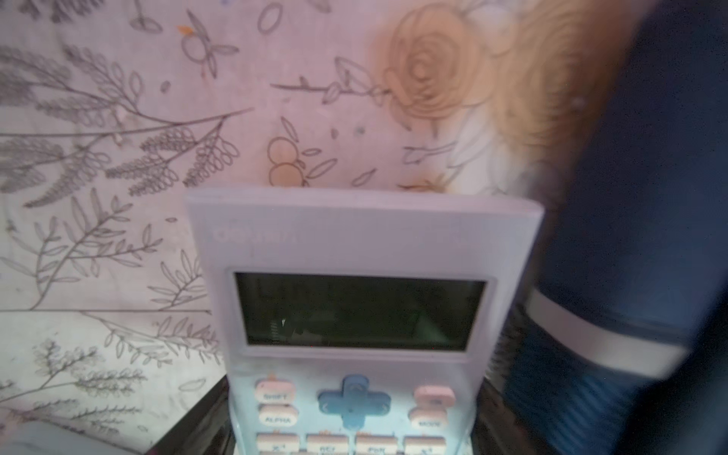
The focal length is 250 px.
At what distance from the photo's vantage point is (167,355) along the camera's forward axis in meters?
0.10

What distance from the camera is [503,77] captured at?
74 millimetres

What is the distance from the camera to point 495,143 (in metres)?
0.08

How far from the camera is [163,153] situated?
0.231 ft

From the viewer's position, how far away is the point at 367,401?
0.243 ft

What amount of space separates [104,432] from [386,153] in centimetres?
15.8

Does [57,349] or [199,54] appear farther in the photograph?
[57,349]

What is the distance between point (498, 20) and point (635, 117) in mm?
40

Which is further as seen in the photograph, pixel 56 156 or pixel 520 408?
pixel 520 408

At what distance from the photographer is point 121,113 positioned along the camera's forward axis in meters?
0.07

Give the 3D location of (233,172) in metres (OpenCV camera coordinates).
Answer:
(-0.035, -0.018, 0.074)

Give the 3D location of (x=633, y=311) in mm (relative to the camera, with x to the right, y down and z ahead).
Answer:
(70, 17, 64)

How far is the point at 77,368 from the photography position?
9.4cm

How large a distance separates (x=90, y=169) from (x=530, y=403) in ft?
0.50

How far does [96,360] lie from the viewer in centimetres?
9.3

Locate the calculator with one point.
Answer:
(355, 236)

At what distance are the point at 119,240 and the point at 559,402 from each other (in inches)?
5.74

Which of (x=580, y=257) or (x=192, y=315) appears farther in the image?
(x=192, y=315)
